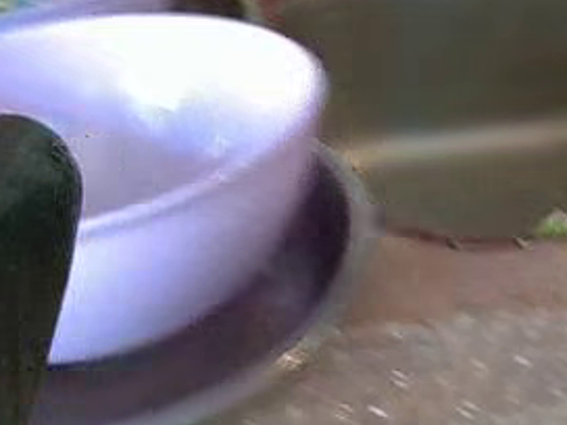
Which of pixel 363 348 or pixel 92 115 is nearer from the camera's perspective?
pixel 363 348

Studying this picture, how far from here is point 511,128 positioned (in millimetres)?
610

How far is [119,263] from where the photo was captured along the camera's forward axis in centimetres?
18.2

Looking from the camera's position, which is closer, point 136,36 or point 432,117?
point 136,36

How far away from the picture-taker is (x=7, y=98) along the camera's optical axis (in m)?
0.271

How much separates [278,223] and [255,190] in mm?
23

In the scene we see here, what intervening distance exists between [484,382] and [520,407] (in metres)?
0.011

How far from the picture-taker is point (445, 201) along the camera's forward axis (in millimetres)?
577

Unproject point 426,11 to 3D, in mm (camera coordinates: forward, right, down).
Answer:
(559, 97, -137)

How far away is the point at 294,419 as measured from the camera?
0.218 meters

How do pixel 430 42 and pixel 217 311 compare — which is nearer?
pixel 217 311

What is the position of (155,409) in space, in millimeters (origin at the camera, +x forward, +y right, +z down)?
(194, -29, 44)

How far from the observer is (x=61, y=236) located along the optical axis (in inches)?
3.73

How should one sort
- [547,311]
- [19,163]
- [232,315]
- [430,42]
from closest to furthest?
1. [19,163]
2. [232,315]
3. [547,311]
4. [430,42]

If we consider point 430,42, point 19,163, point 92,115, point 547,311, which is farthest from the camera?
point 430,42

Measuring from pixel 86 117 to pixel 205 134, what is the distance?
1.62 inches

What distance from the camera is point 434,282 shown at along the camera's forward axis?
261mm

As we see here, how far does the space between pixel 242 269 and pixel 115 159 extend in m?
0.082

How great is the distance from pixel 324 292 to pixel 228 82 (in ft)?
0.289

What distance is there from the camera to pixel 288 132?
202 mm

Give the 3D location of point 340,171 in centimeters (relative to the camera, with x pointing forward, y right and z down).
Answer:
(25.4, 1.7, -1.3)

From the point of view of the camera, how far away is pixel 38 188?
0.088 meters

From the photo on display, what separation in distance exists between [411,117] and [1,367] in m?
0.540
